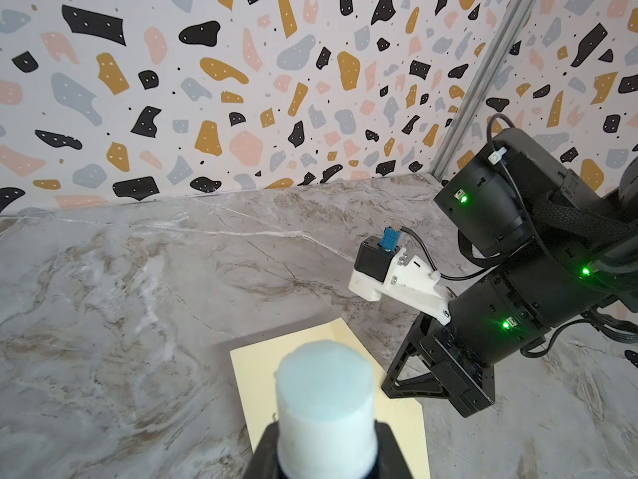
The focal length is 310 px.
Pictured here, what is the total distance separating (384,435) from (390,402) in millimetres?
247

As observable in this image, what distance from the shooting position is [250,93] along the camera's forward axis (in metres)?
0.489

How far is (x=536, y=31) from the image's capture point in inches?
23.59

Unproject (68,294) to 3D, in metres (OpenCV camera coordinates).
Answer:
(-0.275, 0.058, 0.351)

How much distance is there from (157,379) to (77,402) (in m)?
0.064

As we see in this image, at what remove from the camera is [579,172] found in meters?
0.569

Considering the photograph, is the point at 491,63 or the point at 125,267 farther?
the point at 491,63

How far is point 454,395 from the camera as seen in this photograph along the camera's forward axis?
22.1 centimetres

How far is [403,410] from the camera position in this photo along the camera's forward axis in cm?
30.0

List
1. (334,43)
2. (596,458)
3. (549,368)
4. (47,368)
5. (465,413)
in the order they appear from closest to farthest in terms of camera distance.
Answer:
(465,413), (47,368), (596,458), (549,368), (334,43)

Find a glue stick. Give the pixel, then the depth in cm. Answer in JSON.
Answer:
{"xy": [326, 417], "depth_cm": 6.1}

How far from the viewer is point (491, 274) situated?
0.234 m

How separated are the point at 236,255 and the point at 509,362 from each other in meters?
0.410

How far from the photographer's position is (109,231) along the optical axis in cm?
42.5

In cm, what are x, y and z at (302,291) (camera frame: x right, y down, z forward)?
(-2.2, 6.9, 42.4)

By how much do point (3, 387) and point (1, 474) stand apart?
0.230ft

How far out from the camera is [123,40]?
386mm

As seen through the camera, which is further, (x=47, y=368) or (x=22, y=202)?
(x=22, y=202)
